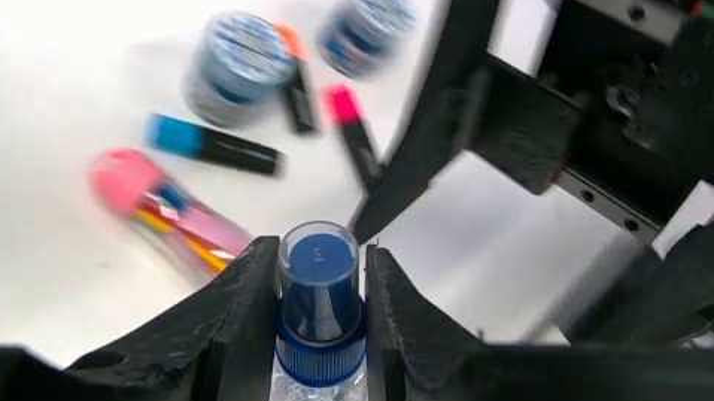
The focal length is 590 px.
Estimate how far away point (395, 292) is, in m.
0.106
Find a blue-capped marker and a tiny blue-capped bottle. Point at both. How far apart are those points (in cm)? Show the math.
Blue-capped marker: at (173, 136), depth ≈ 44.2 cm
Tiny blue-capped bottle: at (319, 386), depth ≈ 14.6 cm
Gap in the image plane ≈ 15.2 cm
Depth gap = 44.2 − 14.6 = 29.6 cm
Distance = √(gap in the image plane² + depth gap²) = √(15.2² + 29.6²) = 33.3 cm
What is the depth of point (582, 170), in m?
0.245
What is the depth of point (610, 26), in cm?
20.3
